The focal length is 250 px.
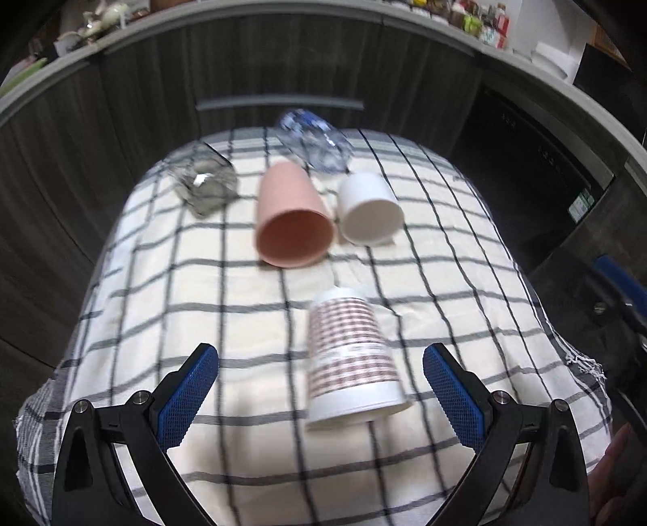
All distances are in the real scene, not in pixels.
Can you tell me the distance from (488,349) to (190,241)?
1.149 ft

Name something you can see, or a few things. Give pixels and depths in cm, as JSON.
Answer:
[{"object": "jar", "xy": [204, 183], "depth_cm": 23.8}, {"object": "small cup", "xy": [370, 208], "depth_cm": 23.0}, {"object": "cloth", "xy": [210, 307], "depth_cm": 21.2}, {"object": "bottle", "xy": [313, 140], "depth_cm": 29.8}]

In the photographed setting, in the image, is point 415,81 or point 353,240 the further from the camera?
point 415,81

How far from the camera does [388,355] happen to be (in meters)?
0.154

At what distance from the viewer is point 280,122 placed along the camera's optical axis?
32.0 cm

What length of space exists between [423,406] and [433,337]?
68 mm

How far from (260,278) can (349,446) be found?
0.566 ft

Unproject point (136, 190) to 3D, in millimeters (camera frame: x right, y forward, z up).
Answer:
(-288, 291, 131)

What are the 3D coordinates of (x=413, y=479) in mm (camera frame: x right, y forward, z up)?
(77, 144, -171)

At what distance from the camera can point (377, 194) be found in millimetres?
225

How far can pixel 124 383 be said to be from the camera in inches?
6.18

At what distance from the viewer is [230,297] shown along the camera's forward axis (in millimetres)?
221

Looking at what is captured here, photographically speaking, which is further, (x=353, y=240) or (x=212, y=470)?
(x=353, y=240)

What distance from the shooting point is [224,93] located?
61.2 cm

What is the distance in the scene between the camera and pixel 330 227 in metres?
0.214

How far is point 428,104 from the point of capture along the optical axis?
0.681m

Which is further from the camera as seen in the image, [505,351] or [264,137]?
[264,137]

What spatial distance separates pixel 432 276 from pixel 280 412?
210 mm
